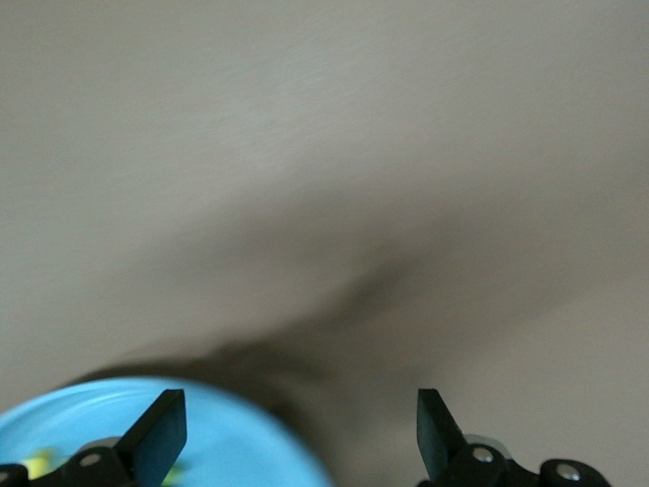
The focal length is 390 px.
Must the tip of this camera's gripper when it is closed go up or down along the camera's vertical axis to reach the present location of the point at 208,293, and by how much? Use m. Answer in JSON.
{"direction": "up", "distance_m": 0.039}

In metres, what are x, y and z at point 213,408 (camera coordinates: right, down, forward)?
(-0.058, 0.081, 0.198)

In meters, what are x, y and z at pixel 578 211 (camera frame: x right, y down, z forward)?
(0.130, -0.019, 0.202)

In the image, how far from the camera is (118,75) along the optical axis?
0.177 metres

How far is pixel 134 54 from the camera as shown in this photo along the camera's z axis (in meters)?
0.176

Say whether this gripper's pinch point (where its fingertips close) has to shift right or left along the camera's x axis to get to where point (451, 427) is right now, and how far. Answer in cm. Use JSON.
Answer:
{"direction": "right", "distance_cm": 4.8}

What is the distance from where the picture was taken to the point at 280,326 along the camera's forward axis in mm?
203

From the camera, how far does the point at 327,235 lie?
196 millimetres

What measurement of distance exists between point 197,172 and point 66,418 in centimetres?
13.8

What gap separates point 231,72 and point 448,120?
0.345 ft

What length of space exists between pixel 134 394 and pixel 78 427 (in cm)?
3.6

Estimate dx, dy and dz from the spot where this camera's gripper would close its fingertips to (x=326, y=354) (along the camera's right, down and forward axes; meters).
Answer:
(0.009, -0.006, 0.043)

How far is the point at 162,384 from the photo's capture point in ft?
0.598

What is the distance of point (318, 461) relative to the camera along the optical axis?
218 millimetres

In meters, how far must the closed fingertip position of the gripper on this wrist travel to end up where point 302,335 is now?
0.044

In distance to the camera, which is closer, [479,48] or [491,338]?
[479,48]

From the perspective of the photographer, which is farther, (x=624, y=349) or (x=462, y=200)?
(x=624, y=349)

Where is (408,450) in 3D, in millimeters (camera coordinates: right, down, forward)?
(46, 115, 221)

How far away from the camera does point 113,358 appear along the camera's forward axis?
200 mm

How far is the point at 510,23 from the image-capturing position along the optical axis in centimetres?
18.4

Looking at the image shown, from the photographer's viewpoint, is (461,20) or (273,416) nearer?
(461,20)

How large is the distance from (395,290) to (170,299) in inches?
4.50

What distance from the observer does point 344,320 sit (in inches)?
8.06

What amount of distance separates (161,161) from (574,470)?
19.0 centimetres
